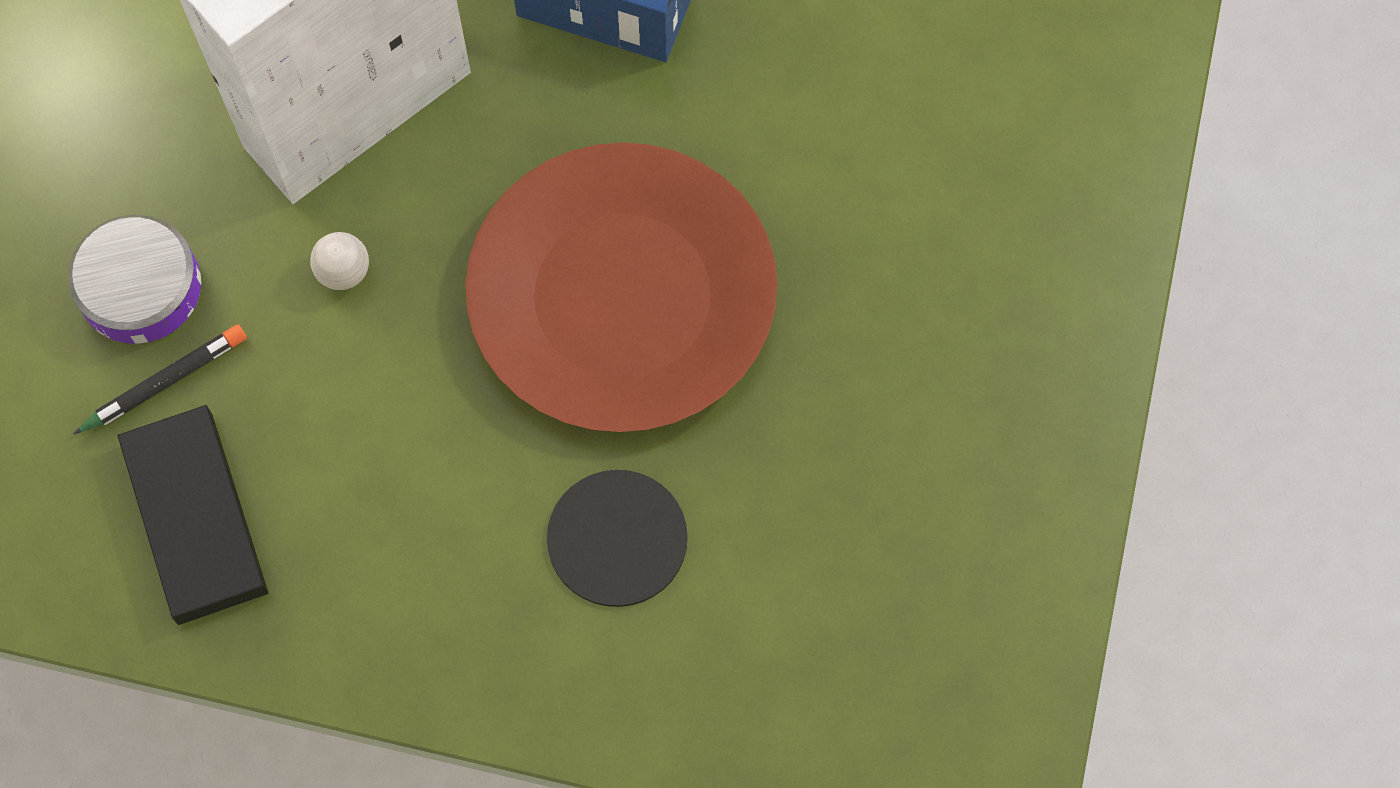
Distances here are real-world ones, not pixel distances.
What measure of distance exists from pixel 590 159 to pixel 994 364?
0.31 m

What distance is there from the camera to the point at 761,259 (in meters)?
1.56

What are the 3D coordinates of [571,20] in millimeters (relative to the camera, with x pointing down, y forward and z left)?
(-267, 1627, 92)

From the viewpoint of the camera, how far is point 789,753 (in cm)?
147.3

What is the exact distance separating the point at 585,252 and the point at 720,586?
25.6cm

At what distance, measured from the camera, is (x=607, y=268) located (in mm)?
1581

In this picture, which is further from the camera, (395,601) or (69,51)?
(69,51)

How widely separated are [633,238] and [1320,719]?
3.560 ft

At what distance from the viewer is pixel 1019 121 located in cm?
162.3

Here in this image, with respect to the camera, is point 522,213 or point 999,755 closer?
point 999,755

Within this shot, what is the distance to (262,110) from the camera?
146.8 cm

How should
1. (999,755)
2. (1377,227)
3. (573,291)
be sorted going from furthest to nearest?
(1377,227) → (573,291) → (999,755)

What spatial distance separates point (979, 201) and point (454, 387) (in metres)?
0.39

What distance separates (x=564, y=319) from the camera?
1.57 meters

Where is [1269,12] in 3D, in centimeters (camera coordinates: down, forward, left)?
(-43.2, 258.2, -64.5)

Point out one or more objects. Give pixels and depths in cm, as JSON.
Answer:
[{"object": "can", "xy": [134, 279], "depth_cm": 154.4}, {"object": "plate", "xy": [621, 287], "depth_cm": 157.6}]

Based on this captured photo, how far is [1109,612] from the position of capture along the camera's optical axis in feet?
4.94

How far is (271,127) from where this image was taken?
1.49m
